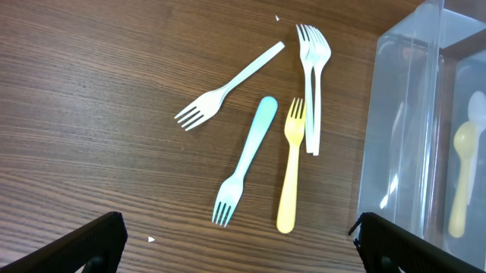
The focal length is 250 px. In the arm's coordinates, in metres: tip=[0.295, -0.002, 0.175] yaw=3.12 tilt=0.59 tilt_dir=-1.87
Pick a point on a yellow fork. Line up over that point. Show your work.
Yellow fork: at (296, 117)
Where the gripper would land: (211, 184)
Offset right in the picture ≈ 0.102 m
Offset up in the picture ≈ 0.081 m
Picture right, in the arm's axes = (cos(yaw), sin(yaw)) = (cos(3.12), sin(3.12)) = (-1.000, 0.022)
Picture up, in the arm's axes = (-sin(yaw), cos(yaw)) = (-0.022, -1.000)
Move = offset right * picture right + offset up * picture up = 0.102 * (-1.000, 0.022) + 0.081 * (-0.022, -1.000) = (-0.104, -0.079) m
Goal = tip + move = (0.295, -0.002) + (-0.104, -0.079) = (0.191, -0.081) m
Distance to move = sqrt((-0.104)^2 + (-0.079)^2) = 0.131 m
Lined up before moving (within 0.02 m)? 0.131 >= 0.02, so no
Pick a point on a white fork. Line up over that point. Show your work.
White fork: at (304, 42)
Where the gripper would land: (211, 184)
Offset right in the picture ≈ 0.110 m
Offset up in the picture ≈ 0.175 m
Picture right, in the arm's axes = (cos(yaw), sin(yaw)) = (cos(3.12), sin(3.12)) = (-1.000, 0.022)
Picture up, in the arm's axes = (-sin(yaw), cos(yaw)) = (-0.022, -1.000)
Move = offset right * picture right + offset up * picture up = 0.110 * (-1.000, 0.022) + 0.175 * (-0.022, -1.000) = (-0.114, -0.173) m
Goal = tip + move = (0.295, -0.002) + (-0.114, -0.173) = (0.181, -0.175) m
Distance to move = sqrt((-0.114)^2 + (-0.173)^2) = 0.207 m
Lined up before moving (within 0.02 m)? 0.207 >= 0.02, so no
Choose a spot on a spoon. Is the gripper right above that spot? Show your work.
Spoon: at (465, 137)
Where the gripper would land: (211, 184)
Offset right in the picture ≈ 0.361 m
Offset up in the picture ≈ 0.064 m
Picture right, in the arm's axes = (cos(yaw), sin(yaw)) = (cos(3.12), sin(3.12)) = (-1.000, 0.022)
Picture up, in the arm's axes = (-sin(yaw), cos(yaw)) = (-0.022, -1.000)
Move = offset right * picture right + offset up * picture up = 0.361 * (-1.000, 0.022) + 0.064 * (-0.022, -1.000) = (-0.362, -0.056) m
Goal = tip + move = (0.295, -0.002) + (-0.362, -0.056) = (-0.067, -0.058) m
Distance to move = sqrt((-0.362)^2 + (-0.056)^2) = 0.366 m
Lined up (within 0.02 m)? 0.366 >= 0.02, so no
